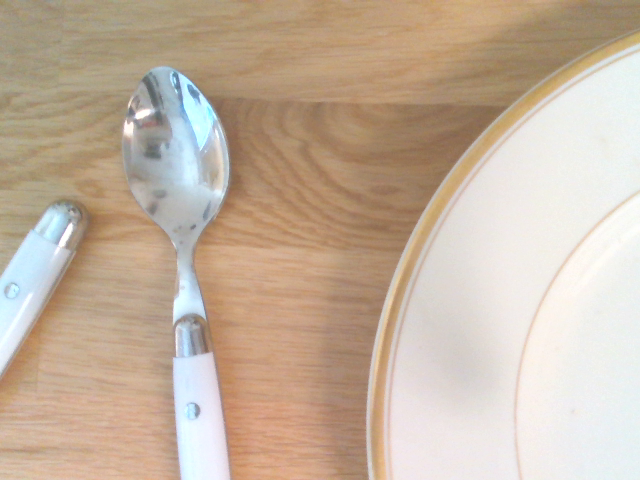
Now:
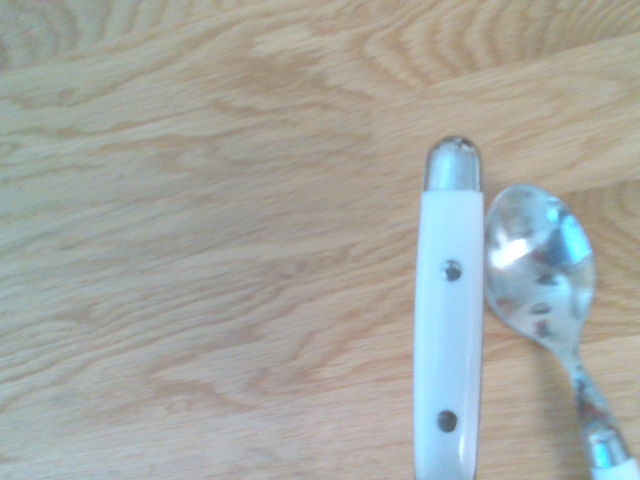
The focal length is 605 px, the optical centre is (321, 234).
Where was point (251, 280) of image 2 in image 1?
out of view
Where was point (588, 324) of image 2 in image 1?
[220, 227]
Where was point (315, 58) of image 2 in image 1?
out of view
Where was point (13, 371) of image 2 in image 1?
out of view
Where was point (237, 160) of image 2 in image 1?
out of view
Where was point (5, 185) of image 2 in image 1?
out of view
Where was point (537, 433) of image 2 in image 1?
[146, 317]
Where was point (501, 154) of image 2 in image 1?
[183, 45]
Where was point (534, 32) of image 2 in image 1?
out of view
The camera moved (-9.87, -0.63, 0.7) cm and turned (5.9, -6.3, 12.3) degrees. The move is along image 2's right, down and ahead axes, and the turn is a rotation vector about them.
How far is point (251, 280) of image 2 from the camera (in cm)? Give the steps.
In image 1: out of view, so can't triangulate
Depth by eye ~ 22.3 cm
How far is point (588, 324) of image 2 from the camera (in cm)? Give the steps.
In image 1: (220, 227)
Lens distortion: small
Corrected for the turn = (220, 227) rotated by (-5.9, 6.3, -12.3) degrees = (294, 303)
Parallax in x = 294 - 588 = -294 px
Pixels from centre = 294 - 321 = -27 px
Depth = (focal length * move right - pixels from centre * move ahead) / parallax = (605 * (-9.87) - (-27) * 0.7) / (-294) = (-5971.35 - (-18.9)) / (-294) = -5952.45 / (-294) = 20.2 cm
